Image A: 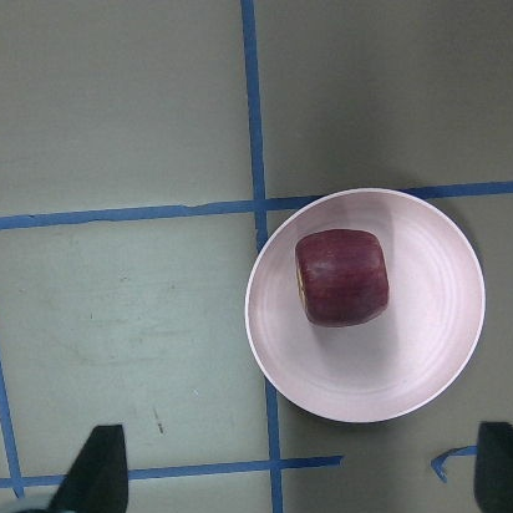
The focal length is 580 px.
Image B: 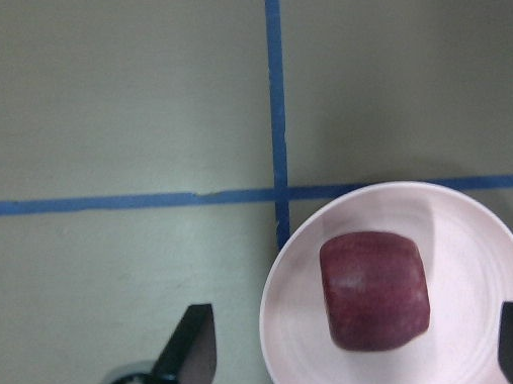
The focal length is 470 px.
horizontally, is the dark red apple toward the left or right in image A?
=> right
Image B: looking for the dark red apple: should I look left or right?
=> right
